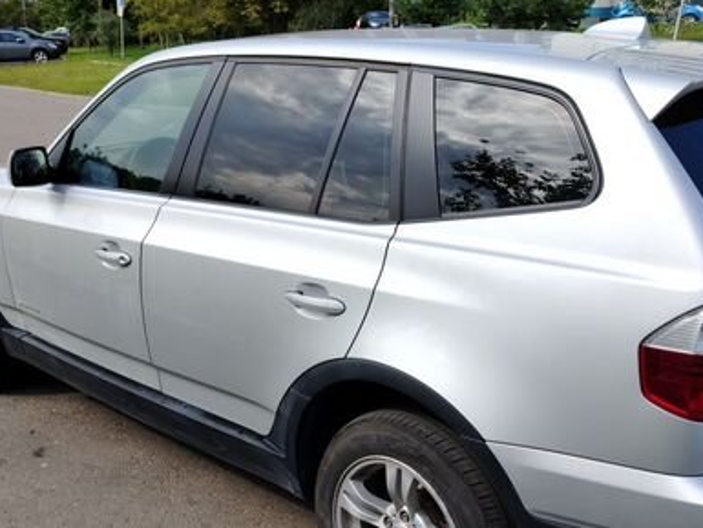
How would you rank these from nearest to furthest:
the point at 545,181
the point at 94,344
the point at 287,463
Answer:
the point at 545,181 → the point at 287,463 → the point at 94,344

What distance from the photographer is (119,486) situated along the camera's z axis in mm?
3923

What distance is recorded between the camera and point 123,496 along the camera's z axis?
3.84m

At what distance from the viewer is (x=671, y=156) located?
7.80 ft

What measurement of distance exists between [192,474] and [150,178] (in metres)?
1.26

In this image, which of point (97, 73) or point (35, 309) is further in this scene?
point (97, 73)

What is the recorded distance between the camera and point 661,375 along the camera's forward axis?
7.31 ft

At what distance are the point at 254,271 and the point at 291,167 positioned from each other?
37 centimetres

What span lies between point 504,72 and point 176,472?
7.43ft

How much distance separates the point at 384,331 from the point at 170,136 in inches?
56.6

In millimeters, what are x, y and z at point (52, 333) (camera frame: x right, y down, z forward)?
(-1294, 300, 4168)

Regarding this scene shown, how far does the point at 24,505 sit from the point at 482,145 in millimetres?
2357

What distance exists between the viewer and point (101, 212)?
12.4ft

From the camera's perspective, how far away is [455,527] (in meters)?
2.59

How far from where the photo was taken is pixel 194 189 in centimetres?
347

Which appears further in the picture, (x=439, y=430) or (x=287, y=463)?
(x=287, y=463)

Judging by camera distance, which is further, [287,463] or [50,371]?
[50,371]

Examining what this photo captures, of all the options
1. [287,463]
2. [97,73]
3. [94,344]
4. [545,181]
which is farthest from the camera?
[97,73]

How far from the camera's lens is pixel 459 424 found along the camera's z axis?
2511 mm

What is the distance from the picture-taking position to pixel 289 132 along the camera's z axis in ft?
10.6

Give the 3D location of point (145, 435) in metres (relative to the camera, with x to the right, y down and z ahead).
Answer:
(-0.95, 0.79, 4.42)

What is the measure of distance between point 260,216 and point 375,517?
1036 mm

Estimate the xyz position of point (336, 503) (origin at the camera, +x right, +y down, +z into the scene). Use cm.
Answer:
(-4, 73, 292)
